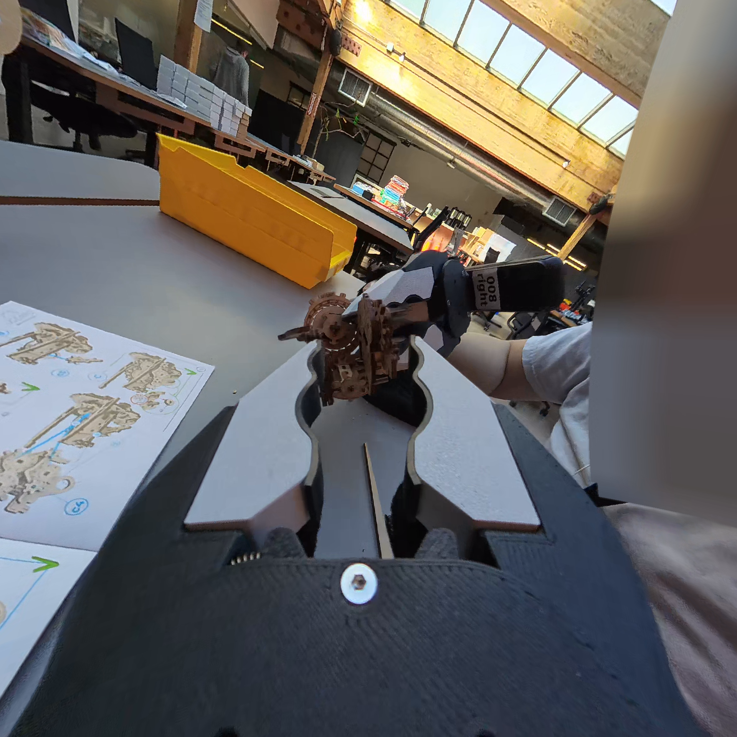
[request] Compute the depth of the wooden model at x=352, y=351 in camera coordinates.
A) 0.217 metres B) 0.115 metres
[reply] A
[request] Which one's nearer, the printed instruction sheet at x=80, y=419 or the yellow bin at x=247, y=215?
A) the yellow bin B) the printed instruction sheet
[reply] B
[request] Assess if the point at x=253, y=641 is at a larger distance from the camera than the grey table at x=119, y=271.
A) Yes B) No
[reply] B
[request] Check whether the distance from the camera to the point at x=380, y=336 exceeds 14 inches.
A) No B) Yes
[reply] A
